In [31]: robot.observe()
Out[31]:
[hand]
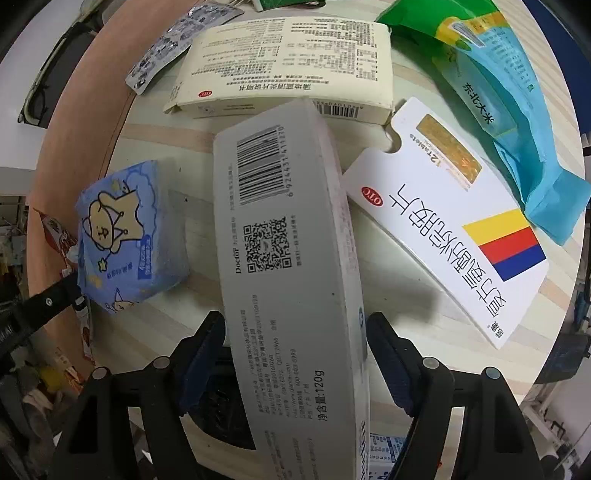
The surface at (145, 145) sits 129 mm from the camera.
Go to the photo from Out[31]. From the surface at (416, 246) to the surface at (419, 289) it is 22 mm.
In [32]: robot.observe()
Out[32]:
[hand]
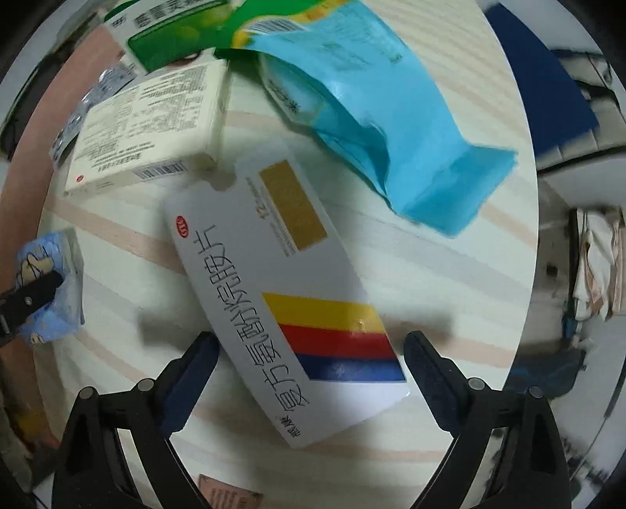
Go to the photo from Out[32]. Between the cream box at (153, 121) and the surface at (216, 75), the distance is 45 mm.
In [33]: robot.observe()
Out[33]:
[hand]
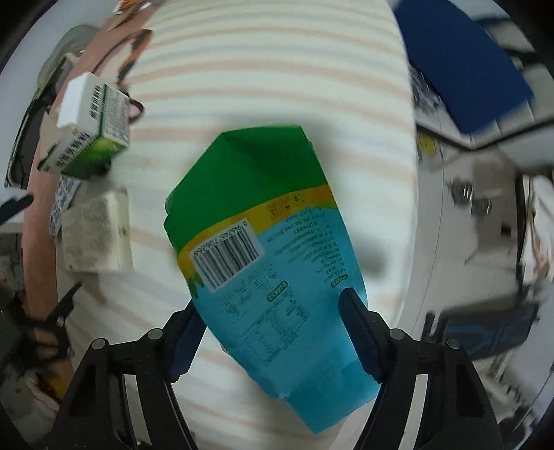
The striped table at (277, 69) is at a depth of 153 mm.
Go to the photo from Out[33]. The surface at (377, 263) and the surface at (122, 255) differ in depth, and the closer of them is the surface at (377, 263).
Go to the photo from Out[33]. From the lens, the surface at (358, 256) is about 149 mm away.
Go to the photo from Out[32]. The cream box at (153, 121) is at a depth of 99 mm.
